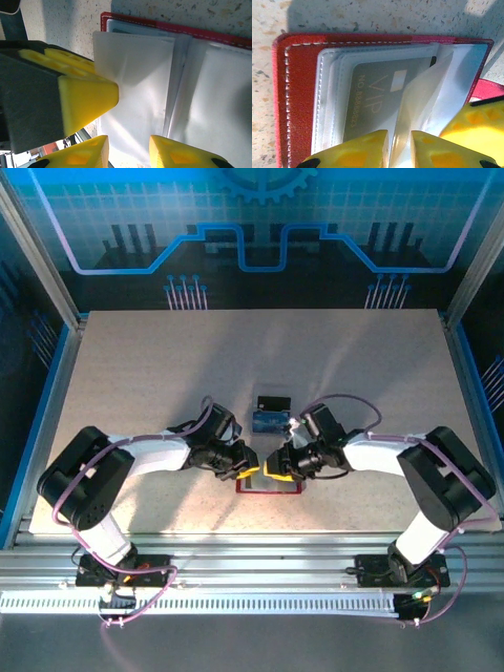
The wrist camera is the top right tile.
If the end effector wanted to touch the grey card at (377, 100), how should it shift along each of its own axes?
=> Left by 1.0 centimeters, up by 2.3 centimeters, forward by 0.2 centimeters.
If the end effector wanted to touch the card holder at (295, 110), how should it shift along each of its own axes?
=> Left by 3.6 centimeters, up by 3.1 centimeters, back by 1.6 centimeters.
